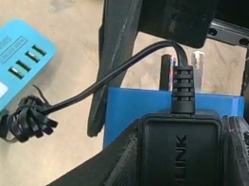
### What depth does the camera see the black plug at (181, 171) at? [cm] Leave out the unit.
11.9

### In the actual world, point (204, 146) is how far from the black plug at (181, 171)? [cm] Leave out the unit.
1.1

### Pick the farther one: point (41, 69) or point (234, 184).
point (41, 69)

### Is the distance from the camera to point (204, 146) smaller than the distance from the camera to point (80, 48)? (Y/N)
Y

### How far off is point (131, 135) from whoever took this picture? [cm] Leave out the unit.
12.7

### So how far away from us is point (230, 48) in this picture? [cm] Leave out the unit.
54.6

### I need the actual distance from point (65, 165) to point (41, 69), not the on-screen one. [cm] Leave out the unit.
8.7

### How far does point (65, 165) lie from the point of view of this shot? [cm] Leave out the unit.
38.0

